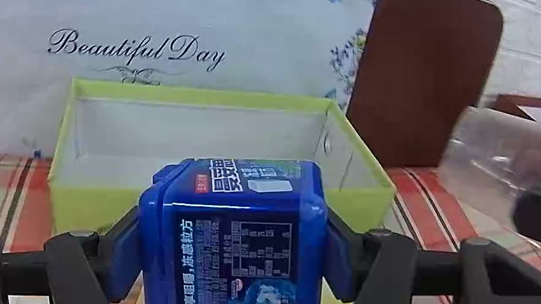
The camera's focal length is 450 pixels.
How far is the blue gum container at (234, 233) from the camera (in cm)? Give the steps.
Real size ≈ 5.1 cm
Opposite edges: (142, 248), (323, 248)
Size in pixels = 323 − 142 = 181 px
Distance = focal length × real size ÷ size in pixels = 450 × 5.1 ÷ 181 = 12.7 cm
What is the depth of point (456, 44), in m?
0.500
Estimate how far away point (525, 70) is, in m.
0.579
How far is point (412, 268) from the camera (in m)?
0.082
